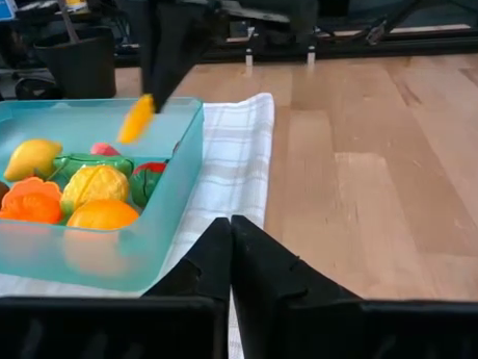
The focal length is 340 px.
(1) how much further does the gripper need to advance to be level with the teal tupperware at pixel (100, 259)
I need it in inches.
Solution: Approximately 3.3 inches
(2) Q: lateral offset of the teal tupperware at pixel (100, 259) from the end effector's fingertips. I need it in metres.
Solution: 0.073 metres to the left
